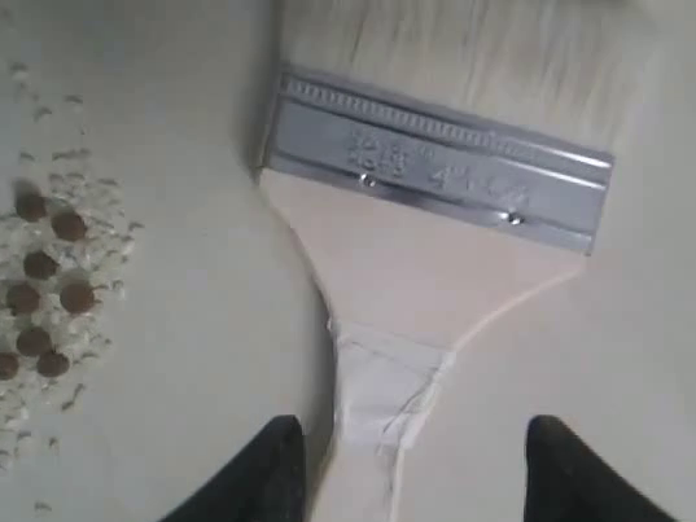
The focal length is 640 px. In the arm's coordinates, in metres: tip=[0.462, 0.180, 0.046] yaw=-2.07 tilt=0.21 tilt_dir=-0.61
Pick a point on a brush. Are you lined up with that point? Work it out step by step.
Brush: at (476, 113)
Where the gripper would land: (407, 367)
Error right in the picture ~ 0.018 m
Error up in the picture ~ 0.074 m
Picture right, in the arm's axes = (cos(yaw), sin(yaw)) = (cos(-2.07), sin(-2.07)) = (-0.479, -0.878)
Picture up, in the arm's axes = (-sin(yaw), cos(yaw)) = (0.878, -0.479)
Move = error right * picture right + error up * picture up = 0.018 * (-0.479, -0.878) + 0.074 * (0.878, -0.479) = (0.056, -0.051) m
New position = tip + move = (0.462, 0.180) + (0.056, -0.051) = (0.518, 0.129) m
Distance to move = sqrt(0.056**2 + (-0.051)**2) = 0.076 m
Lined up (within 0.02 m)? 0.076 >= 0.02, so no
